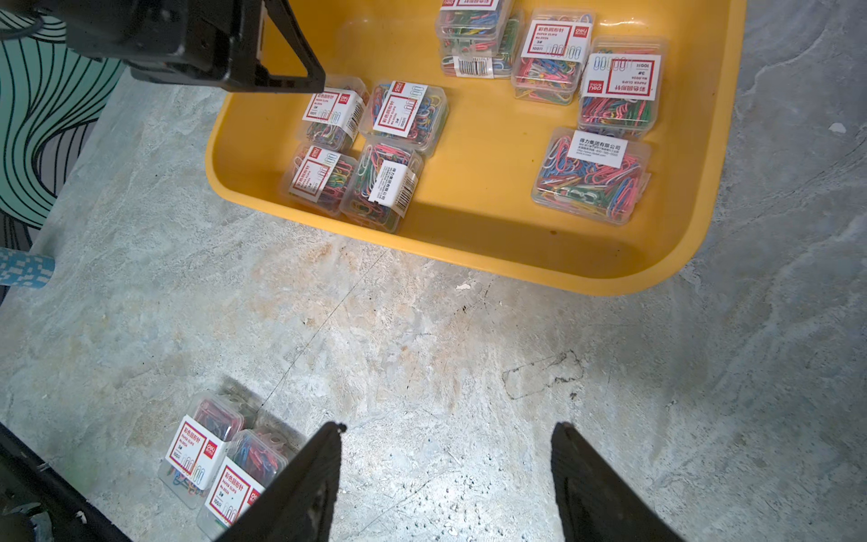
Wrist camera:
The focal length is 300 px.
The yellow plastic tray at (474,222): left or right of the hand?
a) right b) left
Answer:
a
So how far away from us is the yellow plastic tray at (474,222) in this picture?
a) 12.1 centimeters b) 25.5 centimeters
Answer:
b
